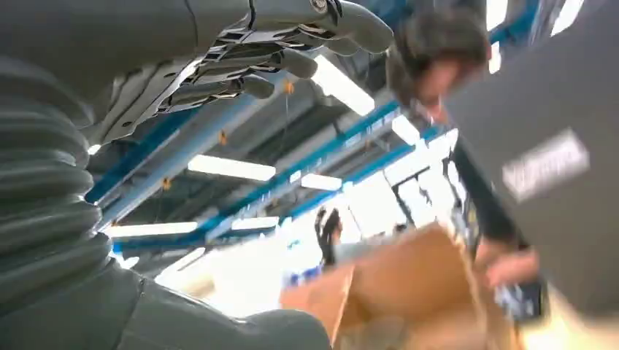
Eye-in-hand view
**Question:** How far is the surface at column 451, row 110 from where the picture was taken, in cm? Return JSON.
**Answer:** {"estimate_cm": 29.4}

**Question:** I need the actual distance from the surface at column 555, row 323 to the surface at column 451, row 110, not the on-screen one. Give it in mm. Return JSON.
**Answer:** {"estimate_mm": 219}

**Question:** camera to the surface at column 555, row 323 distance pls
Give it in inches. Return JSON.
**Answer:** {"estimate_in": 11.3}

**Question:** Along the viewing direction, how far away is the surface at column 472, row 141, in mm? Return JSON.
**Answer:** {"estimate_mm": 294}

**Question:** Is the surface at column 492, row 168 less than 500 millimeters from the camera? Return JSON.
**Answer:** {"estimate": true}

